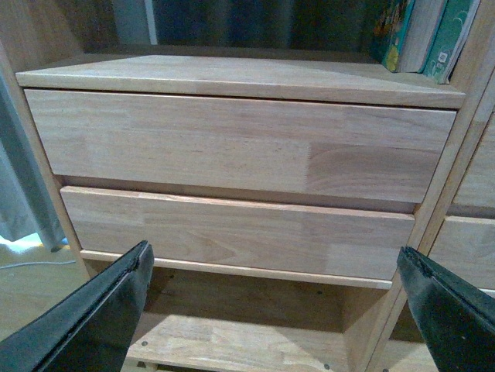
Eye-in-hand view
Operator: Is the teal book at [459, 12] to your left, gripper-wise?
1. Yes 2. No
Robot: 2.
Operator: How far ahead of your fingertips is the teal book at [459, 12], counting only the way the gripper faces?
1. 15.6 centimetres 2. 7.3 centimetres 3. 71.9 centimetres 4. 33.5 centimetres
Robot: 4.
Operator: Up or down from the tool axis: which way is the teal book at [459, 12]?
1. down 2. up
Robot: 2.
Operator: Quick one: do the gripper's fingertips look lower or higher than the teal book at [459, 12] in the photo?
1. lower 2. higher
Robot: 1.
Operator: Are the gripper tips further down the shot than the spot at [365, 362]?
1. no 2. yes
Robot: 1.
